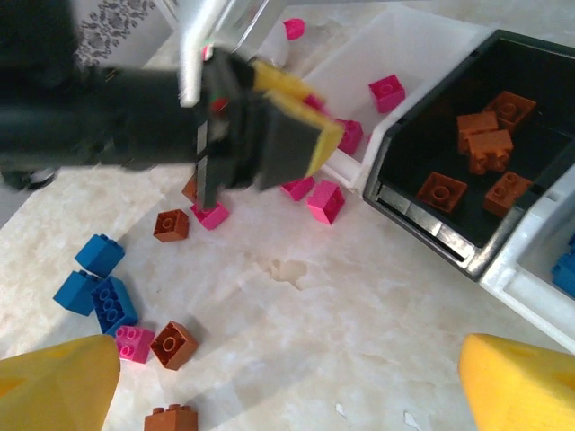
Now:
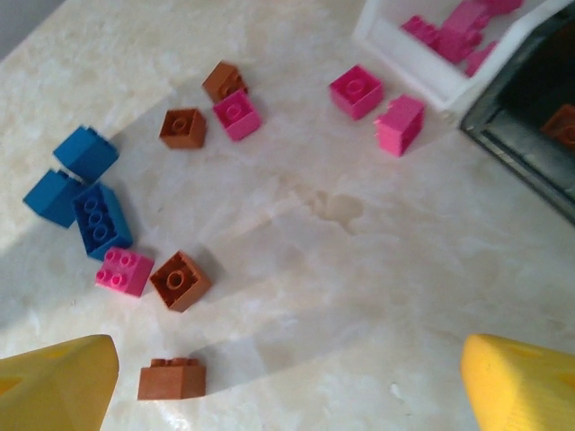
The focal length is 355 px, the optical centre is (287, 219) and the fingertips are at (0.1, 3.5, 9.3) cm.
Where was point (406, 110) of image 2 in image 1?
[325, 191]
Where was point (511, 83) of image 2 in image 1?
[383, 166]
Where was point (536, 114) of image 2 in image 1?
[416, 182]
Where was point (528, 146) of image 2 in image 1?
[406, 208]
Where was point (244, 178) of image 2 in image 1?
[219, 257]
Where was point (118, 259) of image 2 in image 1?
[126, 334]
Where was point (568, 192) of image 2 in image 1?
[438, 238]
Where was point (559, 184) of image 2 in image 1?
[431, 233]
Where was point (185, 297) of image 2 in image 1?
[177, 357]
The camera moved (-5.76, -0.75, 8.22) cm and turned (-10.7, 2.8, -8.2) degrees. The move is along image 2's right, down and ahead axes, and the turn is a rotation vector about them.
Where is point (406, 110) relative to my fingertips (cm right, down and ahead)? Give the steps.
Same point in image 1: (325, 191)
Lens distortion: small
With the camera's turn undone = (325, 191) rotated by (10.7, -2.8, 8.2) degrees = (317, 128)
Disparity in x = 317 - 406 = -89 px
Pixels from centre = 317 - 287 = 30 px
Depth = (focal length * move right - pixels from centre * move ahead) / disparity = (355 * (-5.76) - 30 * 8.22) / (-89) = (-2044.8 - 246.6) / (-89) = -2291.4 / (-89) = 25.7 cm
Right of the camera = (x - centre x) * depth / focal length = (406 - 287) * 25.7 / 355 = 8.6 cm
Down from the camera = (y - centre y) * depth / focal length = (110 - 219) * 25.7 / 355 = -7.9 cm
From the fingertips = (right, down, depth) - fingertips = (8.6, -7.9, 25.7) - (0.1, 3.5, 9.3) = (8.5, -11.4, 16.4) cm
Between the fingers? no
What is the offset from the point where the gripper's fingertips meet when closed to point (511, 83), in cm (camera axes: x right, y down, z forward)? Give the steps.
Same point in image 1: (383, 166)
Lens distortion: small
With the camera's turn undone = (383, 166) rotated by (10.7, -2.8, 8.2) degrees = (380, 111)
Disparity in x = 380 - 511 = -131 px
Pixels from centre = 380 - 287 = 93 px
Depth = (focal length * move right - pixels from centre * move ahead) / disparity = (355 * (-5.76) - 93 * 8.22) / (-131) = (-2044.8 - 764.46) / (-131) = -2809.26 / (-131) = 21.4 cm
Right of the camera: about 13.7 cm
Down from the camera: about -8.3 cm
From the fingertips = (right, down, depth) - fingertips = (13.7, -8.3, 21.4) - (0.1, 3.5, 9.3) = (13.6, -11.8, 12.1) cm
Between the fingers? no
